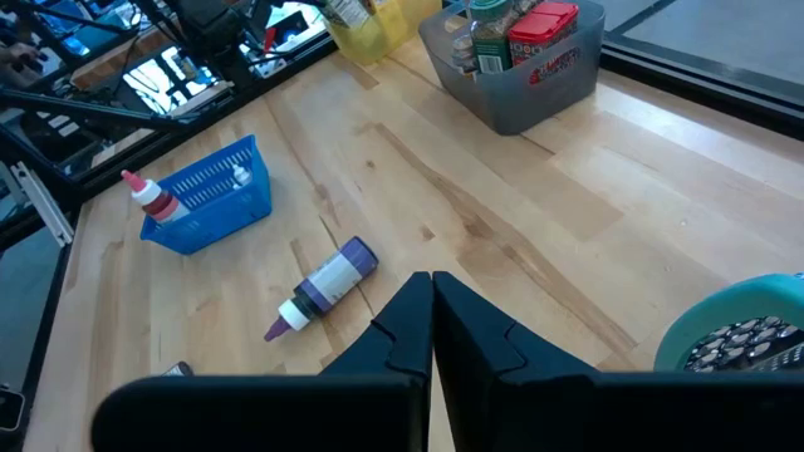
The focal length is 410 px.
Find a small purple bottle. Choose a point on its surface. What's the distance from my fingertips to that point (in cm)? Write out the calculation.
Where the fingertips would meet: at (441, 295), depth: about 10.9 cm
Small purple bottle: at (347, 268), depth: about 36.0 cm
Ahead = object depth - fingertip depth = 36.0 - 10.9 = 25.1 cm
Right of the fingertips: about -5.9 cm
Down from the fingertips: about 1.8 cm
Distance = sqrt(ahead^2 + right^2 + down^2) = sqrt(25.1^2 + (-5.9)^2 + 1.8^2) = 25.8 cm
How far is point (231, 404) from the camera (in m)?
0.034
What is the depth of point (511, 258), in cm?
34.3
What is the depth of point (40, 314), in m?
0.534
